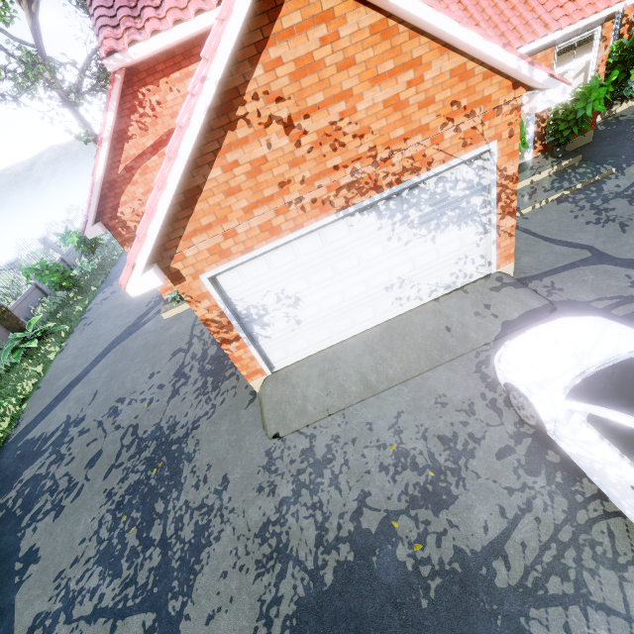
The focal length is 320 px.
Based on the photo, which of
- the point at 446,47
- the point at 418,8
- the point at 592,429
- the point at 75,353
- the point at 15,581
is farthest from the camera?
the point at 75,353

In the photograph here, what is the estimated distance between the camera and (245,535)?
4.70 metres

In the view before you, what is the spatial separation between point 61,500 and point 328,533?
5.74 m

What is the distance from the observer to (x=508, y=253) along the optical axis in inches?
251

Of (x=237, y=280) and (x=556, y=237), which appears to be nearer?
(x=237, y=280)

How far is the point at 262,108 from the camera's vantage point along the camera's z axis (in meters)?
4.03

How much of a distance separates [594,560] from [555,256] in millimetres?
5606

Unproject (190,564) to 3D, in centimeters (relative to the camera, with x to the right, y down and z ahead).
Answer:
(-186, 363, 466)

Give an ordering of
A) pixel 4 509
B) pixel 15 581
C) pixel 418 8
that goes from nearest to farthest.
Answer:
1. pixel 418 8
2. pixel 15 581
3. pixel 4 509

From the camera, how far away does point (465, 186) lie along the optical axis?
5453 mm

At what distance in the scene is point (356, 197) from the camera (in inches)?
196

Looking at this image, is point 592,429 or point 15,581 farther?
point 15,581

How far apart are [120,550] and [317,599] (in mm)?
3511

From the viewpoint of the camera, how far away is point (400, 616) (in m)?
3.51

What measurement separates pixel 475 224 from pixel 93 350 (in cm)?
1209

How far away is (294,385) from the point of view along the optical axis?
6.22 metres

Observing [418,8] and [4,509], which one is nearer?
[418,8]

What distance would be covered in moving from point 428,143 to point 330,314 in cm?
328

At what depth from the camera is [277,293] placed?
570 cm

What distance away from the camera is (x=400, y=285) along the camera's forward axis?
629cm

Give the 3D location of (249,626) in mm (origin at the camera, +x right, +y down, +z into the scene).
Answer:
(-833, 3801, 3893)

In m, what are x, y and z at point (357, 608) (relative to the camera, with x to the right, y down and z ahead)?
(0.47, 3.38, 3.68)

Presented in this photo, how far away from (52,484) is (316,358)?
20.8ft
